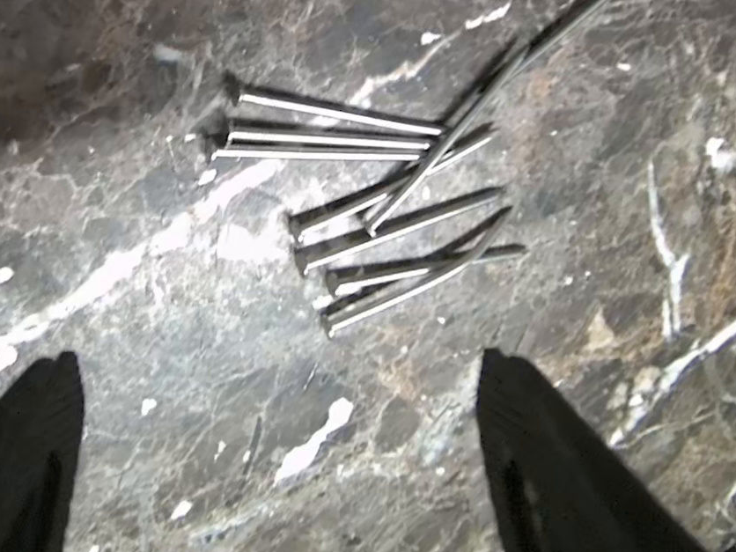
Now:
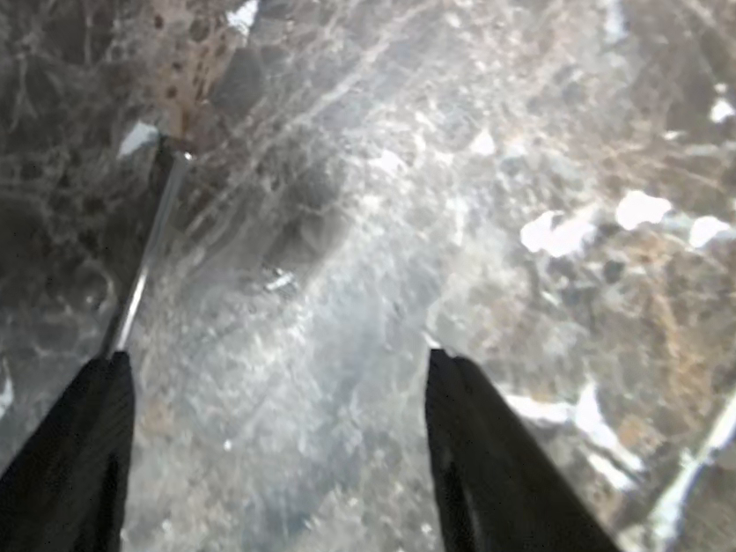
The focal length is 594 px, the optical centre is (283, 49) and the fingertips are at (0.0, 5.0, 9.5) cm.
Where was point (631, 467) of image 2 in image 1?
[675, 326]
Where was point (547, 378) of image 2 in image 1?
[675, 232]
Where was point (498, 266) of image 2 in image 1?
[693, 147]
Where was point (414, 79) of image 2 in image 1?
[718, 20]
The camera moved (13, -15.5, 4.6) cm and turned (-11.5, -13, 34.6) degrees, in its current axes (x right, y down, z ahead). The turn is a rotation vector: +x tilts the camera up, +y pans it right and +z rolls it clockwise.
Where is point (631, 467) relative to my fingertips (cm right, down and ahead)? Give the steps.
Match in image 1: (675, 326)
Lens distortion: small
Without the rotation = (675, 326) rotated by (11.5, 13, -34.6) degrees = (959, -115)
Parallax in y = -115 - 467 = -582 px
Pixels from centre = -115 - 49 = -164 px
Depth = (focal length · move down - pixels from centre · move ahead) / parallax = (594 · (-15.5) - (-164) · 4.6) / (-582) = (-9207 - (-754.4)) / (-582) = -8452.6 / (-582) = 14.5 cm
Right of the camera ≈ 8.5 cm
Down from the camera ≈ 9.6 cm
Offset = (right, down, depth) - fingertips = (8.5, 9.6, 14.5) - (0.0, 5.0, 9.5) = (8.5, 4.6, 5.0) cm
Between the fingers? no
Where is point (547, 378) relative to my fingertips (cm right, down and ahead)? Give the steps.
Match in image 1: (675, 232)
Lens distortion: small
Without the rotation = (675, 232) rotated by (11.5, 13, -34.6) degrees = (908, -212)
Parallax in y = -212 - 378 = -590 px
Pixels from centre = -212 - 49 = -261 px
Depth = (focal length · move down - pixels from centre · move ahead) / parallax = (594 · (-15.5) - (-261) · 4.6) / (-590) = (-9207 - (-1200.6)) / (-590) = -8006.4 / (-590) = 13.6 cm
Right of the camera ≈ 6.1 cm
Down from the camera ≈ 7.1 cm
Offset = (right, down, depth) - fingertips = (6.1, 7.1, 13.6) - (0.0, 5.0, 9.5) = (6.1, 2.1, 4.1) cm
Between the fingers? no
